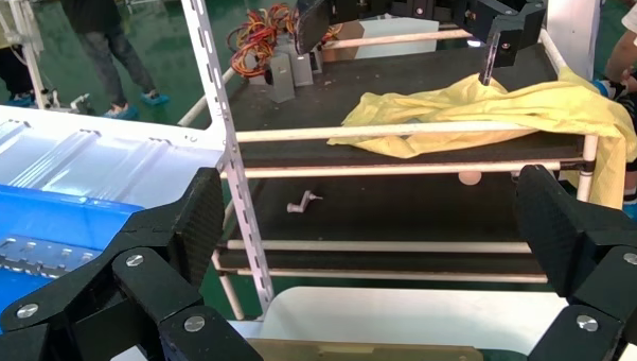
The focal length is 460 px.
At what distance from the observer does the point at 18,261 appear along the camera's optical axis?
0.48m

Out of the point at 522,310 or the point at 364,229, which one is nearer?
the point at 522,310

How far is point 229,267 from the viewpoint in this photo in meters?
1.68

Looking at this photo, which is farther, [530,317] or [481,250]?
[481,250]

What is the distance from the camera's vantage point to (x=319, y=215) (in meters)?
1.70

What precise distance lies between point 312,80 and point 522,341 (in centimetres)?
130.2

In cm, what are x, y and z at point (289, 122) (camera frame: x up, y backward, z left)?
(19.5, -154.8, 9.4)

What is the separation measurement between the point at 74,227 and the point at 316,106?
1210 mm

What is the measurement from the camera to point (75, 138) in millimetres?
677

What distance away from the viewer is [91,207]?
0.46 meters

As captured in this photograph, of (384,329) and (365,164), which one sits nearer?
(384,329)

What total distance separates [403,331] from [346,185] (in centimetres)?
108.8

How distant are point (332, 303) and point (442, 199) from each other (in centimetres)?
98.1

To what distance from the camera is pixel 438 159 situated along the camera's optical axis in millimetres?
1213

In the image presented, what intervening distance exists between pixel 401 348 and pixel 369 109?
0.92 m

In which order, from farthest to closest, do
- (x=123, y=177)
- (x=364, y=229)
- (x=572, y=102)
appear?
(x=364, y=229) > (x=572, y=102) > (x=123, y=177)

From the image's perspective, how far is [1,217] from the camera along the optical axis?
1.651 feet

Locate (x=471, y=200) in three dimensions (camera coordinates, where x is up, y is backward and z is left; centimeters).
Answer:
(-7.1, -167.2, -56.1)

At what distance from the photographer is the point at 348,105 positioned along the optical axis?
159.8 cm

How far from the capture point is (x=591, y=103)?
1.05 metres

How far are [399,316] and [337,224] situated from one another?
0.86 meters

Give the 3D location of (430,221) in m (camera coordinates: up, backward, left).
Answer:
(-0.141, -1.600, -0.393)

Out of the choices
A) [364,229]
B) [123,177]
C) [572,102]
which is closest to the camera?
[123,177]
